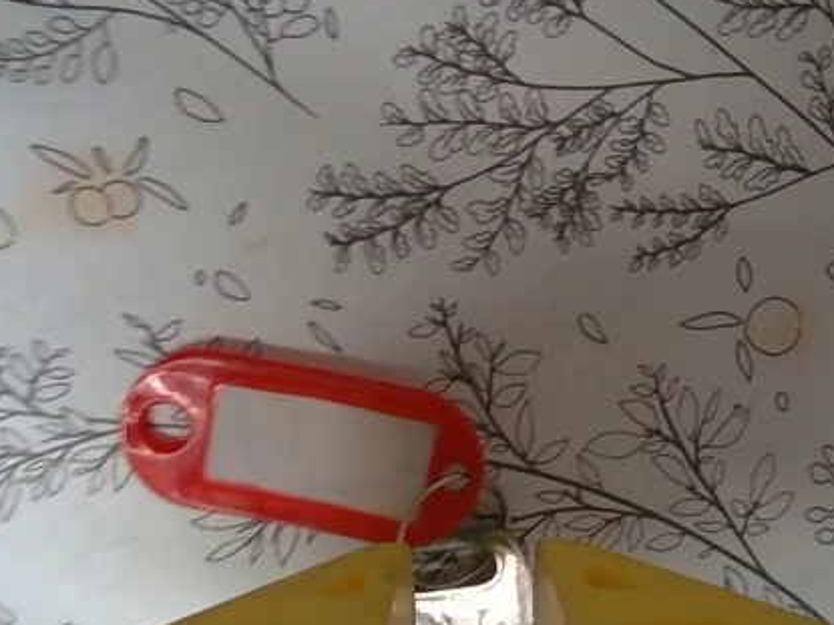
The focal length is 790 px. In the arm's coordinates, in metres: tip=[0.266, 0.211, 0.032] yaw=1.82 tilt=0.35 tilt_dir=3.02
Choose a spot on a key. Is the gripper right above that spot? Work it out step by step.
Key: pixel (471, 611)
Spot straight below the gripper: (456, 515)
Gap right in the picture: about 0.002 m
Gap up in the picture: about -0.016 m
Picture right, in the arm's axes = (cos(yaw), sin(yaw)) = (cos(1.82), sin(1.82)) = (-0.247, 0.969)
Picture up, in the arm's axes = (-sin(yaw), cos(yaw)) = (-0.969, -0.247)
Move = gap right * picture right + gap up * picture up = 0.002 * (-0.247, 0.969) + (-0.016) * (-0.969, -0.247) = (0.015, 0.006) m
New position = tip + move = (0.266, 0.211) + (0.015, 0.006) = (0.281, 0.217) m
Distance to move = sqrt(0.015^2 + 0.006^2) = 0.016 m
Lined up (within 0.02 m)? 0.016 < 0.02, so yes
